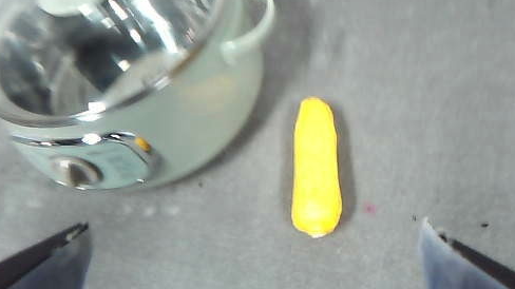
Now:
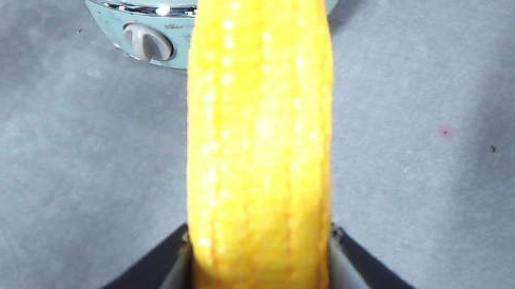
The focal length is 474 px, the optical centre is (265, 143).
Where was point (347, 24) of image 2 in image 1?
[268, 122]
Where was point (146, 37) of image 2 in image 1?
[71, 166]
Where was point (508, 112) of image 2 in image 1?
[421, 182]
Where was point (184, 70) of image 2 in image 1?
[116, 189]
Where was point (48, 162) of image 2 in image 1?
out of view
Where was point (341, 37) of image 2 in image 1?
[264, 134]
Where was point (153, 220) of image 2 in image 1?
out of view
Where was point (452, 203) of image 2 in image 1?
[386, 277]
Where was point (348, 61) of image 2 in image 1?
[273, 156]
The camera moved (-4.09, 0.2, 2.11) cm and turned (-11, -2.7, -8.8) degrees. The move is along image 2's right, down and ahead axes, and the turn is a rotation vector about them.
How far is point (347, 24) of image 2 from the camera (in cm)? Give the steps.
Match in image 1: (268, 122)
Lens distortion: small
With the camera's turn undone = (268, 122) rotated by (11, 2.7, 8.8) degrees = (301, 32)
Shift in x = 301 - 347 = -46 px
Pixels from centre = 301 - 265 = 36 px
Depth = (focal length · move right - pixels from centre · move ahead) / shift = (474 · (-4.09) - 36 · 2.11) / (-46) = (-1938.66 - 75.96) / (-46) = -2014.62 / (-46) = 43.8 cm
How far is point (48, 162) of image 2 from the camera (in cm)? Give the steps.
Match in image 1: out of view, so can't triangulate
Estimated depth ≈ 44.3 cm
